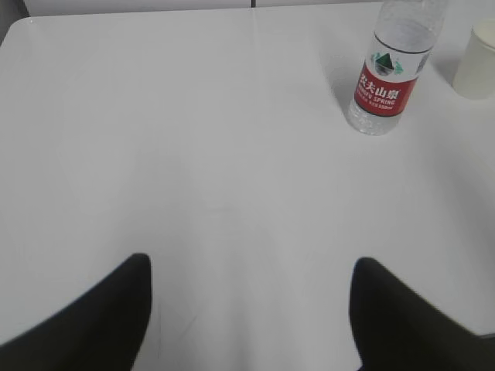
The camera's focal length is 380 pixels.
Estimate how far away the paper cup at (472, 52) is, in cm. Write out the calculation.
Real size: about 8.8 cm
Edges: (472, 27), (472, 99)
Apparent size = 99 - 27 = 72 px
Distance from the camera = focal length * real size / apparent size = 380 * 8.8 / 72 = 46.4 cm
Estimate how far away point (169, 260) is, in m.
0.358
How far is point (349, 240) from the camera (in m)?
0.369
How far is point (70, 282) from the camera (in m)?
0.346
